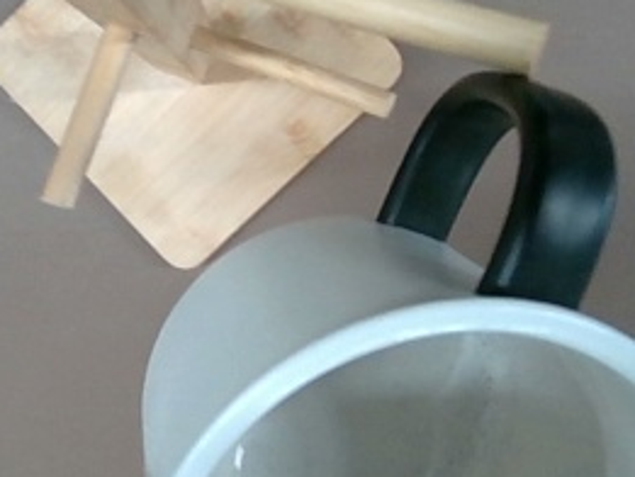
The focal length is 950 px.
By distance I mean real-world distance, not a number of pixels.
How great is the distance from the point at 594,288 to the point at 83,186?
278mm

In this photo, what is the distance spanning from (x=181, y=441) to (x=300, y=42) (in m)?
0.370

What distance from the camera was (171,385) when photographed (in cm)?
15.8

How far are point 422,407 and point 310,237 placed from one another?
6.2 cm

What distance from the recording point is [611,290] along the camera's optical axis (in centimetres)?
51.8

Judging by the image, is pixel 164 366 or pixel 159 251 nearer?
pixel 164 366

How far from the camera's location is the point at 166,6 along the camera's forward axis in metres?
0.223

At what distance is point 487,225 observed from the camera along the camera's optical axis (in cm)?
50.9

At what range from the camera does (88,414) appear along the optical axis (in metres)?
0.511

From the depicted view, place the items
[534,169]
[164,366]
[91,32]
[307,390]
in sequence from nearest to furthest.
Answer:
1. [534,169]
2. [164,366]
3. [307,390]
4. [91,32]

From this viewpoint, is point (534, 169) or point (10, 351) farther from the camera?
point (10, 351)

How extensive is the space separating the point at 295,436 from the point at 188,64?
0.196 m

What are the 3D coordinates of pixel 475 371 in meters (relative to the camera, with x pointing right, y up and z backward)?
(0.034, -0.029, -0.211)

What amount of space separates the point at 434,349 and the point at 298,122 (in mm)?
293

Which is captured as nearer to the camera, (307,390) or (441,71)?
(307,390)

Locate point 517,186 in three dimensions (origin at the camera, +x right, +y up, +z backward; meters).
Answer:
(0.028, 0.008, -0.139)

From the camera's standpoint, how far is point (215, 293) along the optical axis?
0.171 meters

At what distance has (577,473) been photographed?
192 millimetres

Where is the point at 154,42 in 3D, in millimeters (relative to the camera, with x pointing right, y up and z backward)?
(-46, 56, -263)

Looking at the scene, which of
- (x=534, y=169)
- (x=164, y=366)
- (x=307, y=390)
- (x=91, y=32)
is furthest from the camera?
(x=91, y=32)

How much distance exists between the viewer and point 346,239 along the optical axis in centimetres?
16.8

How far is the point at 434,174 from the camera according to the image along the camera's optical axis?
0.596 feet

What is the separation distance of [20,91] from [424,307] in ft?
1.312
